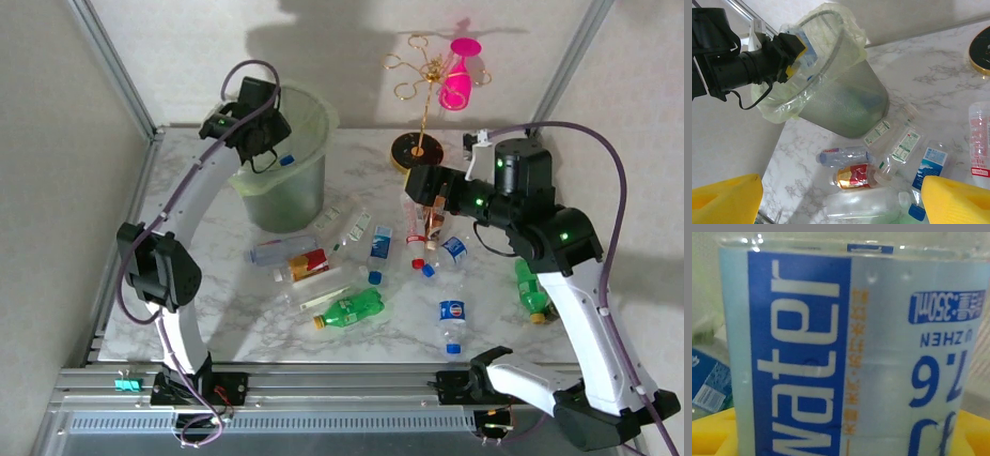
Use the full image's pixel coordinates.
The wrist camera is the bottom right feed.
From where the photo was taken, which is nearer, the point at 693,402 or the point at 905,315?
the point at 905,315

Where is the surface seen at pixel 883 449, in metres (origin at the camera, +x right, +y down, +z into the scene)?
(0.009, 0.021, 0.059)

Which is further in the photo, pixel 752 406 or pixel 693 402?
pixel 693 402

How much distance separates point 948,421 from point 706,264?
0.160 m

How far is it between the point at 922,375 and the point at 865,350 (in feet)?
0.043

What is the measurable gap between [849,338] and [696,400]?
0.839 feet

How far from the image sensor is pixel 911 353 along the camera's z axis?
0.055 meters

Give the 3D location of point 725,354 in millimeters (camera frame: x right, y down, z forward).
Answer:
(-121, 12, 294)

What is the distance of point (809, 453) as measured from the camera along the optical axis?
60 mm

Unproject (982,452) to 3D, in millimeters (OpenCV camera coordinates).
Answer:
(36, 28, 74)

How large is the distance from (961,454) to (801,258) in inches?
2.10

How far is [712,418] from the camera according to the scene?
0.078 m

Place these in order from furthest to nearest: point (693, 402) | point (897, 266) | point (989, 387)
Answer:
point (693, 402), point (989, 387), point (897, 266)

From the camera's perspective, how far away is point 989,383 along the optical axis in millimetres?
164

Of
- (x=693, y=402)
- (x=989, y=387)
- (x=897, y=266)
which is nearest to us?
(x=897, y=266)

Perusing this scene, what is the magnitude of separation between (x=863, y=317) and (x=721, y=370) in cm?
26.3

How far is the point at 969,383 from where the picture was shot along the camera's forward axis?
0.175 metres

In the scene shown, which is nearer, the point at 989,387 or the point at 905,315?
the point at 905,315

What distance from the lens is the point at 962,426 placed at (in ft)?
0.246

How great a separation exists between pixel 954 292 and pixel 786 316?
0.032 metres

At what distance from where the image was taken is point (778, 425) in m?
0.059

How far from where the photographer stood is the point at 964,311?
5.6 centimetres

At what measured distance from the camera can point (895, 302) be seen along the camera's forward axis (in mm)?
52
